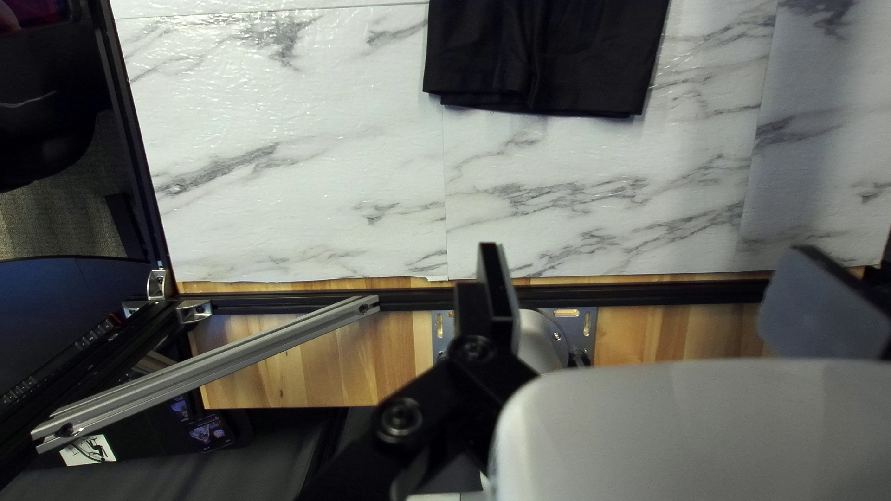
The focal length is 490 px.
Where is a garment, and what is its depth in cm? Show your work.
Pixel: (527, 56)
Edges: (426, 58), (655, 58)
Span in the image = 655 - 426 = 229 px
Real span ~ 20.8 cm
Depth = focal length * real span / span in the image = 490 * 20.8 / 229 = 44.5 cm
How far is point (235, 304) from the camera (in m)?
0.55
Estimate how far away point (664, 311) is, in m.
0.55
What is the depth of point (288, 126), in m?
0.49
